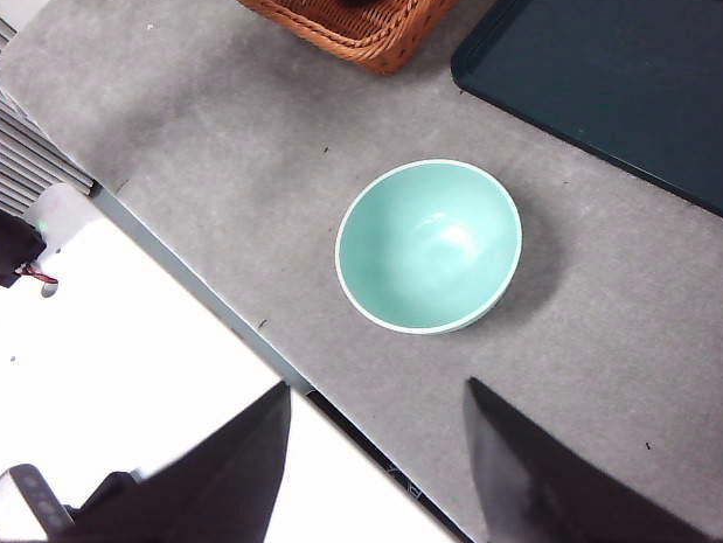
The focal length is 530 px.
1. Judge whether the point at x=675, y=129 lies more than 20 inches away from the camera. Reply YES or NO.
NO
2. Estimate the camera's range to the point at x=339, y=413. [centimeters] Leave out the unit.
37.7
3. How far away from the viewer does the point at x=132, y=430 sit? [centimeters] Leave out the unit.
41.2
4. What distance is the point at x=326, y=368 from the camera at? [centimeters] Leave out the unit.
38.2
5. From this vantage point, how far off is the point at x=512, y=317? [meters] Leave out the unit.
0.353
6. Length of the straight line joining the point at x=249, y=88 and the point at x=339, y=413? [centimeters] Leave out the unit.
32.0
